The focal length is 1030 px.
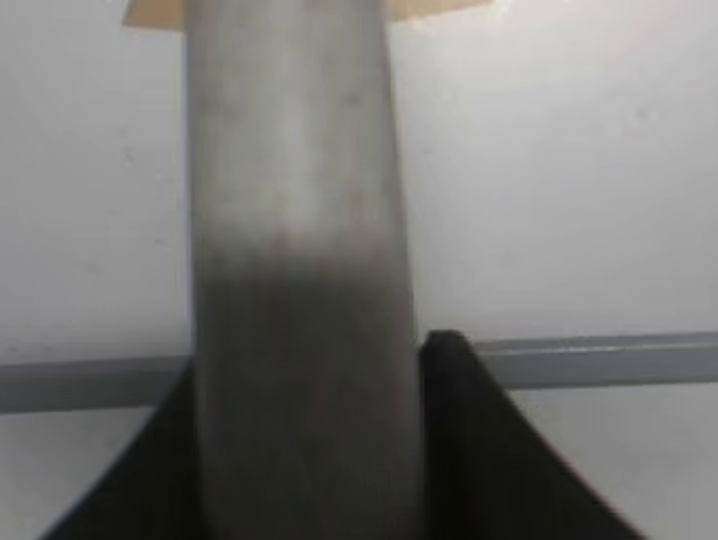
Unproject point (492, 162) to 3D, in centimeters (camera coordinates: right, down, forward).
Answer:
(2.2, -1.8, 17.0)

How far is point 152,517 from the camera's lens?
0.083 metres

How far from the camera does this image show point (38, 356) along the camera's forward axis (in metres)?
0.180

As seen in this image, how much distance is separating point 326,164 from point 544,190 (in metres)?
0.092

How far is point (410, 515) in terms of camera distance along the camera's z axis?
0.087 metres

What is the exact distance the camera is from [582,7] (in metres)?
0.166

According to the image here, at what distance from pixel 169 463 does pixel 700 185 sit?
109 millimetres

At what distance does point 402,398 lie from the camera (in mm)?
87

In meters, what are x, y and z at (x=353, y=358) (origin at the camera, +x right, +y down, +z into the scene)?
(0.000, 0.007, 0.083)

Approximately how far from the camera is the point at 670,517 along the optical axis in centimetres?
18.0

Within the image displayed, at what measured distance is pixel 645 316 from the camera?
0.560ft

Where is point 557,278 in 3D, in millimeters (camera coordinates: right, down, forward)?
(33, 1, 171)

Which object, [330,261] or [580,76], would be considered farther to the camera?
[580,76]

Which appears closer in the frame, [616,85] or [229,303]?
[229,303]

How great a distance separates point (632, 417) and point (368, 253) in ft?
0.356

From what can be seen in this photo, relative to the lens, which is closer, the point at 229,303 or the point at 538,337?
the point at 229,303

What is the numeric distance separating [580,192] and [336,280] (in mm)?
96

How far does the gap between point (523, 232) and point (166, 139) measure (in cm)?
6.2

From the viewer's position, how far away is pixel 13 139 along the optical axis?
0.176 metres

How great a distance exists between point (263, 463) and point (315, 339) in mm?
11

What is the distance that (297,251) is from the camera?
0.082 m
